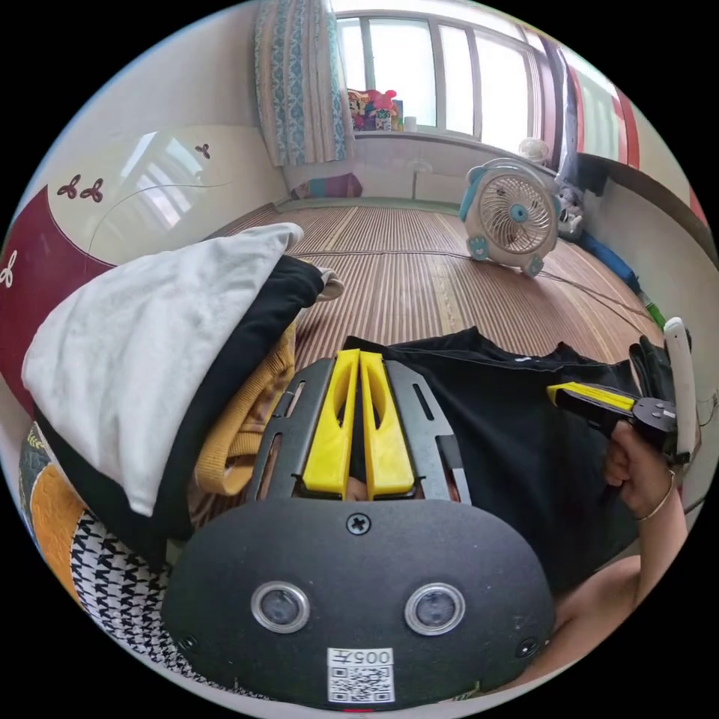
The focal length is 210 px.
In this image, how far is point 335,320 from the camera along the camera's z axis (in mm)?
369

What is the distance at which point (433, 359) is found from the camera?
0.265 m

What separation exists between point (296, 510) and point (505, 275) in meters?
0.666

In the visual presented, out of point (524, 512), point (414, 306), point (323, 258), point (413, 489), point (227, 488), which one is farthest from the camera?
point (323, 258)

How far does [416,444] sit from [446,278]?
18.37 inches

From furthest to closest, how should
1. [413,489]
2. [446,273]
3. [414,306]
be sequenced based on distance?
[446,273]
[414,306]
[413,489]

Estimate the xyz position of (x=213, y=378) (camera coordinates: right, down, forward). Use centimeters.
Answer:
(-10.9, 1.2, 13.1)

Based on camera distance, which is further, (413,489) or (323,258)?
(323,258)

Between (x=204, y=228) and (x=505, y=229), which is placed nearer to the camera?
(x=505, y=229)

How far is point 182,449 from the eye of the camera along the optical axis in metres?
0.100

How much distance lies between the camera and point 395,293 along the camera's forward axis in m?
0.407

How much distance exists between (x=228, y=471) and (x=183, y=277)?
20.3cm

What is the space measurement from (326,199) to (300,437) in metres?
1.599

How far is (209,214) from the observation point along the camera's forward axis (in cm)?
62.9

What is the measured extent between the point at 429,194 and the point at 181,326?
1629mm

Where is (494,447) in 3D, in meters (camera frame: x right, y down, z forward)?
(0.163, 0.104, 0.216)

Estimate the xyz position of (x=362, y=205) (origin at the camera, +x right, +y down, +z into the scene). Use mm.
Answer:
(0, -899, 1012)

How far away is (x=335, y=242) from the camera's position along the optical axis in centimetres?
63.1

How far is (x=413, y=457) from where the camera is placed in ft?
0.227

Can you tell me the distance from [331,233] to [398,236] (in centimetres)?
24.9

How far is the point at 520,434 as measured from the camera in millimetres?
224

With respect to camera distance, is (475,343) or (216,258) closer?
(216,258)

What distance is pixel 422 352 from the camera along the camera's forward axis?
27.2cm
